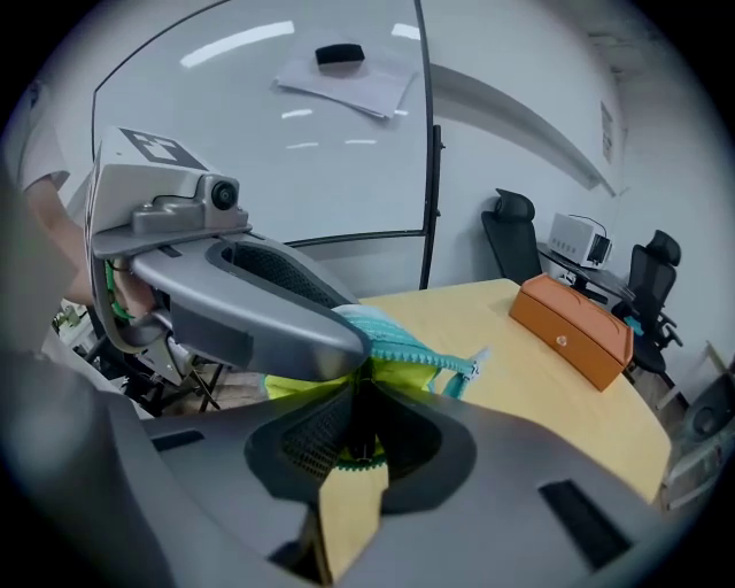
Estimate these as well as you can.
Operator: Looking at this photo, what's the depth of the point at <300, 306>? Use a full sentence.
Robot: The camera sees the point at <300, 306> at a depth of 7.5 centimetres.
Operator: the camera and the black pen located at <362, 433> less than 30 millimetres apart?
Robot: No
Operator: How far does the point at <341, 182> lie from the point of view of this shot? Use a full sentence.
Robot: From the lens, the point at <341, 182> is about 39.8 centimetres away.
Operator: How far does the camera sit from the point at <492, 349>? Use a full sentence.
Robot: The estimated depth of the point at <492, 349> from the camera is 25.0 centimetres.
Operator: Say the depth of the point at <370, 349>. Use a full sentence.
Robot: The depth of the point at <370, 349> is 8.0 centimetres.
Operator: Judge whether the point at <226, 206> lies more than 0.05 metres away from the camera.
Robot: Yes
